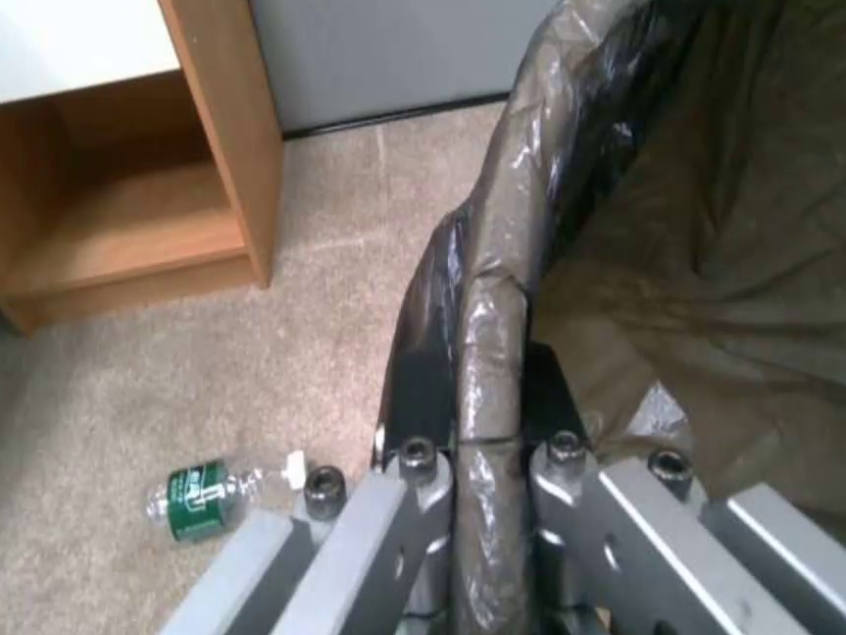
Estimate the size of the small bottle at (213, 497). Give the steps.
True size ≈ 13.4 cm
Edge pixels: (147, 516), (261, 484)
Size in the image = sqrt((261 - 147)^2 + (516 - 484)^2) = 118 px
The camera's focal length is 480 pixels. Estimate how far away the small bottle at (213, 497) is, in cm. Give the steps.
Distance from the camera = focal length * true size / size in the image = 480 * 13.4 / 118 = 54.5 cm
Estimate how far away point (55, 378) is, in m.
0.718
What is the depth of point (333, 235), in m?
0.826
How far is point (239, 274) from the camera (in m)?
0.774
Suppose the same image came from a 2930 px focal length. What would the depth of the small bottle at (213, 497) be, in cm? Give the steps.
Distance from the camera = focal length * true size / size in the image = 2930 * 13.4 / 118 = 332.7 cm
